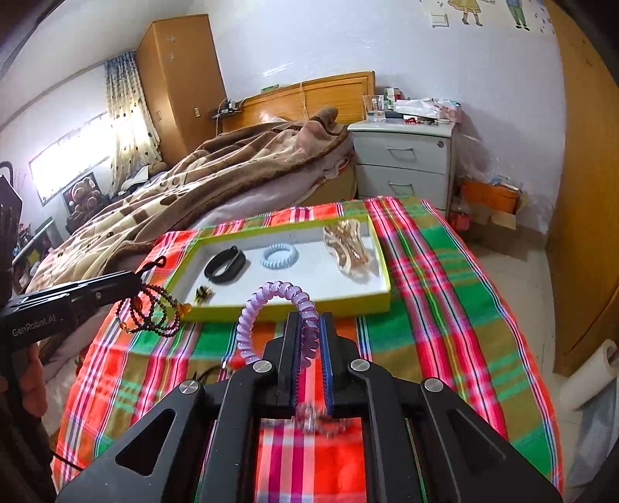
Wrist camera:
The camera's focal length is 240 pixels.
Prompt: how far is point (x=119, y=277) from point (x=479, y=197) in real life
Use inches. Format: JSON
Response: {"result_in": 46.0}

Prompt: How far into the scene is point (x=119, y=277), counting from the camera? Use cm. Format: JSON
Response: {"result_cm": 13.2}

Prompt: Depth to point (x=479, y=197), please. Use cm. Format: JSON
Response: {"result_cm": 82.7}

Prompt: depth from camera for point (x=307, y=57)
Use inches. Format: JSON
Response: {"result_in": 45.4}

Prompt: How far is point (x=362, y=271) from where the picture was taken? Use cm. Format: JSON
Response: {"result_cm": 28.5}

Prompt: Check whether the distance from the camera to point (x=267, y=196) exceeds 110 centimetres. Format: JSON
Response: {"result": false}

